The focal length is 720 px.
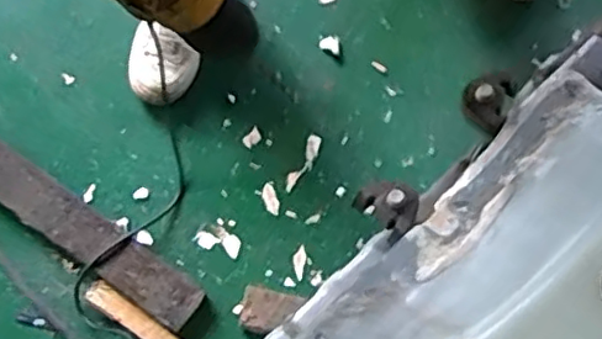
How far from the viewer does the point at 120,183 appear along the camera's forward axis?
1135 millimetres

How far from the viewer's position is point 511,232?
0.378m

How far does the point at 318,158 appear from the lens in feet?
3.754

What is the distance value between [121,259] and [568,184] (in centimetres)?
82.7

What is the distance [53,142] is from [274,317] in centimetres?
44.0

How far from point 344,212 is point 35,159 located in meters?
0.490

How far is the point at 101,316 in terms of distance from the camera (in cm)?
110.3

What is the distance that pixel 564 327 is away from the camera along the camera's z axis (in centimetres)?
29.8

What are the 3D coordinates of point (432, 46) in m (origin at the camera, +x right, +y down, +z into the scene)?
(0.215, -0.202, 1.178)

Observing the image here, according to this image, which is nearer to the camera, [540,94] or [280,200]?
[540,94]

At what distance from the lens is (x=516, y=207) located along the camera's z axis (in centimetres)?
39.3

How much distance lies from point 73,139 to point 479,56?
668mm

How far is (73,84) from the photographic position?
1150mm

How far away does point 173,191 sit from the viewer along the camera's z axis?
1.128m

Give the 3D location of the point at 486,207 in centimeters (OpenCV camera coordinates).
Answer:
(10.7, 2.2, 41.4)

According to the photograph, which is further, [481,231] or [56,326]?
[56,326]

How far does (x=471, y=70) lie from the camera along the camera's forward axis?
3.866ft

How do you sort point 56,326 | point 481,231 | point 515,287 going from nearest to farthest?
1. point 515,287
2. point 481,231
3. point 56,326

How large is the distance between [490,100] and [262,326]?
60.0cm

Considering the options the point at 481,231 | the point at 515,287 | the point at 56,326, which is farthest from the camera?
the point at 56,326

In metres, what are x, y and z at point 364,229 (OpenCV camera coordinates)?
(0.099, 0.095, 1.124)

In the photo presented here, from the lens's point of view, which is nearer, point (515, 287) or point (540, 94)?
point (515, 287)

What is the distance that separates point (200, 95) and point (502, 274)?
860 millimetres
